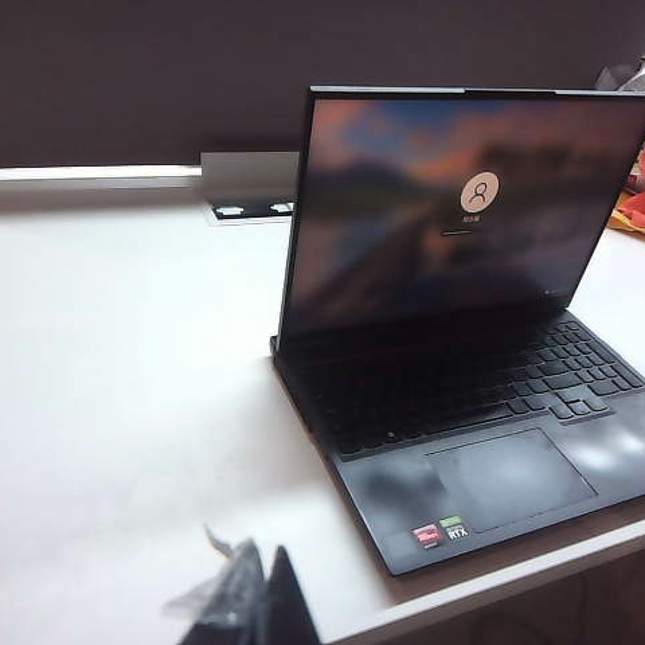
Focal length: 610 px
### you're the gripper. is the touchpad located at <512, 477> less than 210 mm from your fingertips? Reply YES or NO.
NO

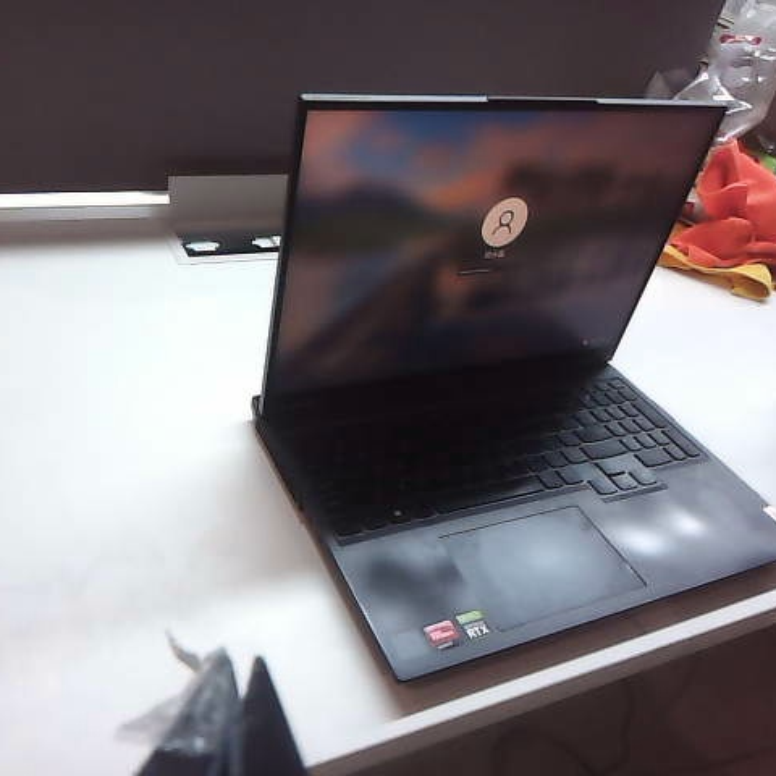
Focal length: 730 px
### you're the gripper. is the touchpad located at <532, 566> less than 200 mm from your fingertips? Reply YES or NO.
NO

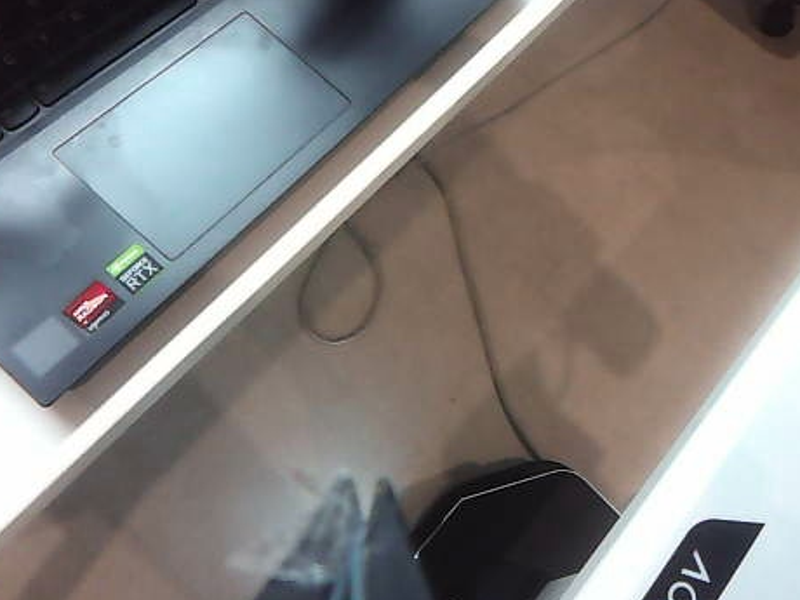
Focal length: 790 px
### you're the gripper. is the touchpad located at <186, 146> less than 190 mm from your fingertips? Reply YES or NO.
NO

